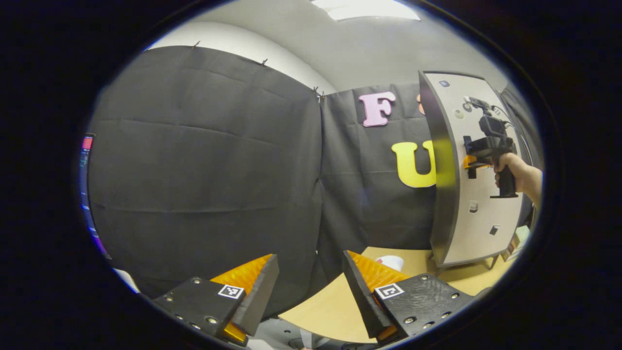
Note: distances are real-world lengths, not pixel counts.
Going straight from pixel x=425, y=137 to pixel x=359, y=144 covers 44.9 cm.
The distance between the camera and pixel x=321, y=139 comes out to 110.5 cm.
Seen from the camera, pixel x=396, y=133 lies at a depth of 85.0 cm.
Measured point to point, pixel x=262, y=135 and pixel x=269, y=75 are 52.5 cm apart.
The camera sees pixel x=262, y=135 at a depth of 74.8 cm.
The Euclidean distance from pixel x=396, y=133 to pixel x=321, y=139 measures 53.3 cm.
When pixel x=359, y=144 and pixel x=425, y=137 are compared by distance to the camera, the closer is pixel x=425, y=137.
